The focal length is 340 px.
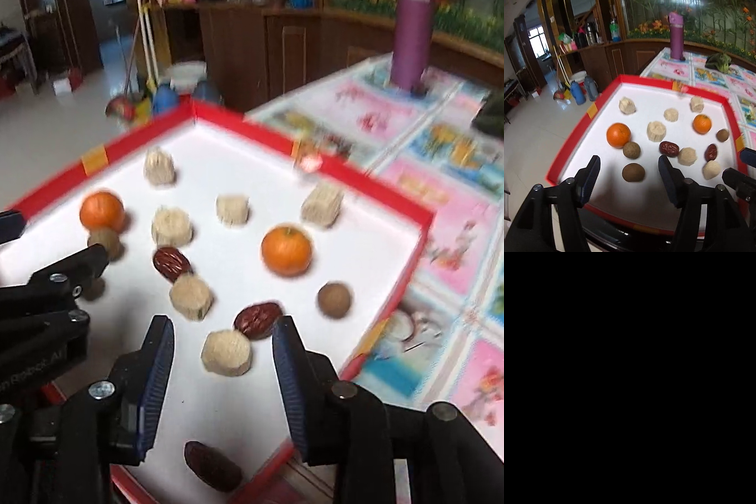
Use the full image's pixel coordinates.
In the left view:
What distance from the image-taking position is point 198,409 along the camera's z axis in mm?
159

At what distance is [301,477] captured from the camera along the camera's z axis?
0.139 metres

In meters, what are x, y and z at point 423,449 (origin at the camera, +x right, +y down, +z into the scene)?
(0.041, 0.047, 0.064)

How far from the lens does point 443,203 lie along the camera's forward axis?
10.76 inches

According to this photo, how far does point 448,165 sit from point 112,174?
0.338m

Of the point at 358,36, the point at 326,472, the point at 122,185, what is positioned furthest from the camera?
the point at 358,36

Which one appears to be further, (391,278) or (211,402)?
(391,278)

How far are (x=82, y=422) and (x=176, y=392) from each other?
107mm

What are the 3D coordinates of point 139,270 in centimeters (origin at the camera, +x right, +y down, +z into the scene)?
(-7.3, 1.3, 21.5)

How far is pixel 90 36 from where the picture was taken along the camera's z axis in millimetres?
2677

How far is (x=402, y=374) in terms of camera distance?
0.175m

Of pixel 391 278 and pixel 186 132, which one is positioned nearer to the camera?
pixel 391 278

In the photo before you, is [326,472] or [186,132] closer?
[326,472]

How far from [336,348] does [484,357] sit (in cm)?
10.4

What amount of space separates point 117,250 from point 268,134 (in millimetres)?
165

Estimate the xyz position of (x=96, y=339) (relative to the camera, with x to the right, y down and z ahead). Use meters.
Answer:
(-0.090, 0.052, 0.181)

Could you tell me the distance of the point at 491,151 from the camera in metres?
0.338

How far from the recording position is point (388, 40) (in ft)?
3.445

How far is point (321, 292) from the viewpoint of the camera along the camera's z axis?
0.644ft

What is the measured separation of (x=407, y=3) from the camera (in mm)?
357

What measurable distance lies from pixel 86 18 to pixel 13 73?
3.596 ft

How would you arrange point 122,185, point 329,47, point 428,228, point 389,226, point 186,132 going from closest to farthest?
1. point 428,228
2. point 389,226
3. point 122,185
4. point 186,132
5. point 329,47

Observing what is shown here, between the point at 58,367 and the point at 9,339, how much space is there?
0.066 feet
